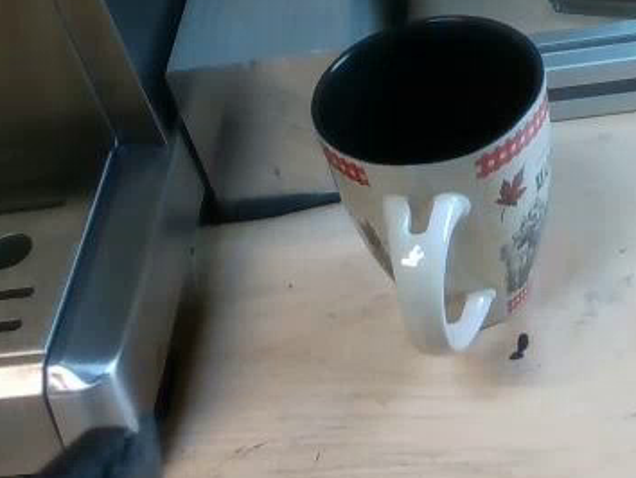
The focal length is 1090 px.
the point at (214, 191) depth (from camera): 50.9 centimetres
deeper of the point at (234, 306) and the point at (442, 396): the point at (234, 306)
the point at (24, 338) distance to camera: 39.9 centimetres
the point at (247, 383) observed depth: 43.7 centimetres
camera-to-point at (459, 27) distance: 40.3 centimetres
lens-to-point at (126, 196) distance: 45.2 centimetres
